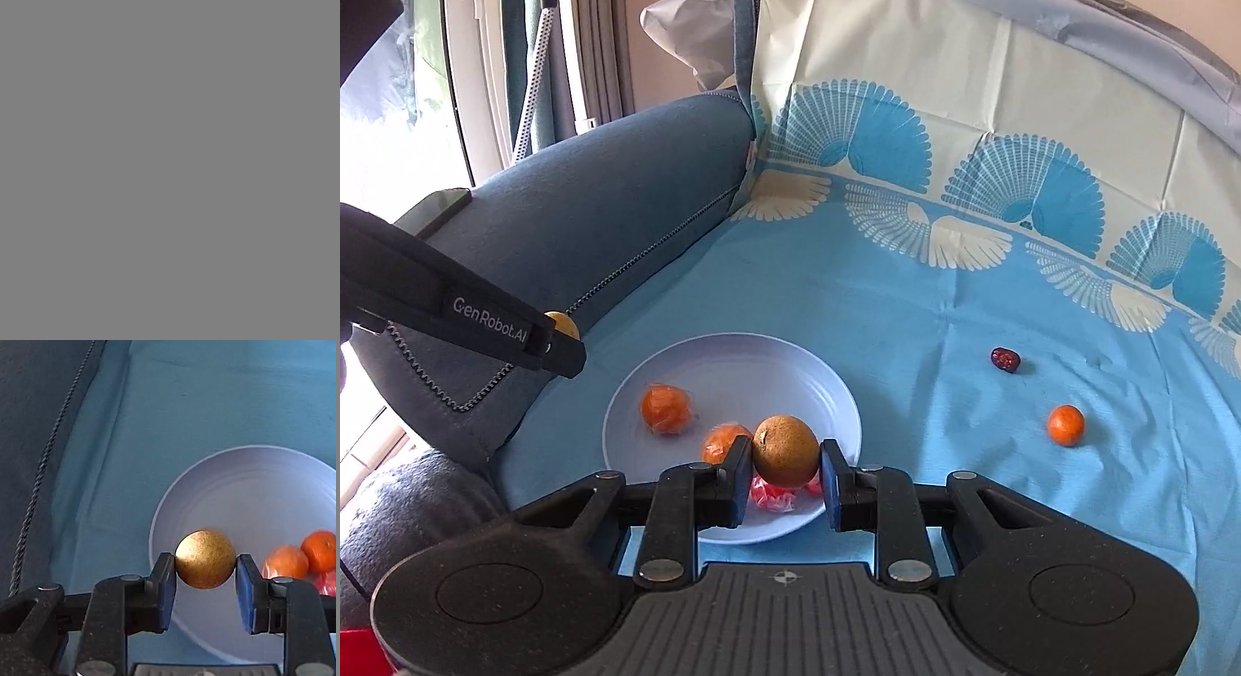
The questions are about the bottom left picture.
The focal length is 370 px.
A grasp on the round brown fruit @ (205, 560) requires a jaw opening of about 0.023 m.
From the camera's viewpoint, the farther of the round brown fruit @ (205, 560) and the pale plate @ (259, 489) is the pale plate.
